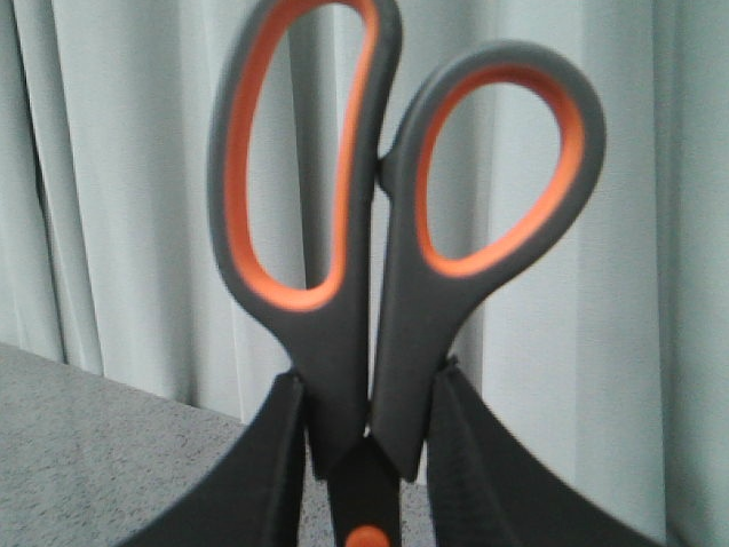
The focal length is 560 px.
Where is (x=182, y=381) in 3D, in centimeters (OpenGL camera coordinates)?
(-19.3, -11.5, -60.3)

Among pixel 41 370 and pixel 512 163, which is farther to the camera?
pixel 41 370

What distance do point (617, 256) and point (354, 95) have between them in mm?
305

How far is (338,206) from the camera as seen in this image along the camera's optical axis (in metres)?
0.099

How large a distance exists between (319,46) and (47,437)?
0.422 m

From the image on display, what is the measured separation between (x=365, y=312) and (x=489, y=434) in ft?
0.098

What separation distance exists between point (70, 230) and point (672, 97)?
1.838 feet

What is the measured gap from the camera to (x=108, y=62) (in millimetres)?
512

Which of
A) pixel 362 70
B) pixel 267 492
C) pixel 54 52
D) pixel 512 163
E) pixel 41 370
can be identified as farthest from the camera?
pixel 41 370

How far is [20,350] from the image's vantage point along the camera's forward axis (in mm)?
700

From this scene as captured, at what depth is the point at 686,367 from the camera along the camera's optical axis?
0.381m

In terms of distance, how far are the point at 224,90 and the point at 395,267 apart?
0.041m

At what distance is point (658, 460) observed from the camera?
38.7 centimetres

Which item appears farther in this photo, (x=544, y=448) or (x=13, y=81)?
(x=13, y=81)

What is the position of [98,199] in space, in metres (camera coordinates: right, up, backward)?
(-0.259, 0.072, -0.553)

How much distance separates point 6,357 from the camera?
0.681 m

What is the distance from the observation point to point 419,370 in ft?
0.334

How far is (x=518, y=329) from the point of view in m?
0.396

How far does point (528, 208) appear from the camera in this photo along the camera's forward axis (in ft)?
1.205

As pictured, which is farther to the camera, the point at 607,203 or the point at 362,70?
the point at 607,203

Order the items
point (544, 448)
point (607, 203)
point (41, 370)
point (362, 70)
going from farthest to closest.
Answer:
point (41, 370), point (544, 448), point (607, 203), point (362, 70)

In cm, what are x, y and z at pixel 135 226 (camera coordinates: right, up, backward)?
(-22.3, 4.6, -55.0)

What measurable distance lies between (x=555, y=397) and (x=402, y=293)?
32.9cm
